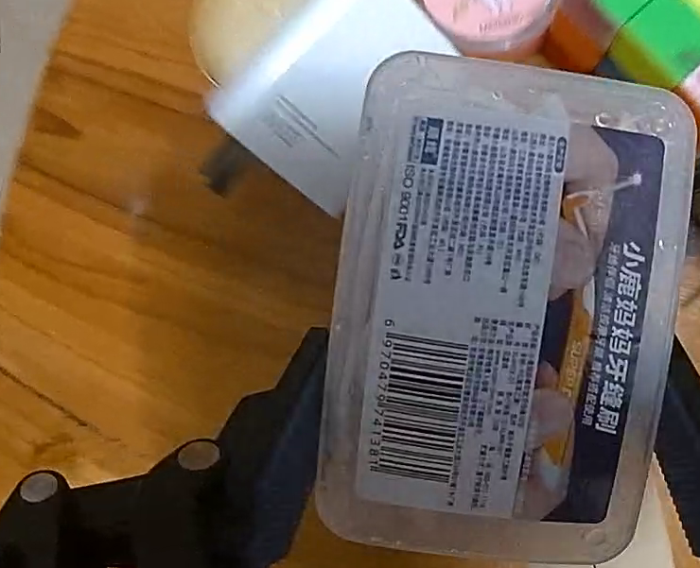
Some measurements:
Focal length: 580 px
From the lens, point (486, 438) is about 8.6 cm away.
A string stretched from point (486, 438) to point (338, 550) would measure 11.7 cm.
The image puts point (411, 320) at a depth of 8.6 cm.
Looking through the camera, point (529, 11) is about 14.4 cm away.
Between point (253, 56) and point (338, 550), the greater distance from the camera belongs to point (338, 550).
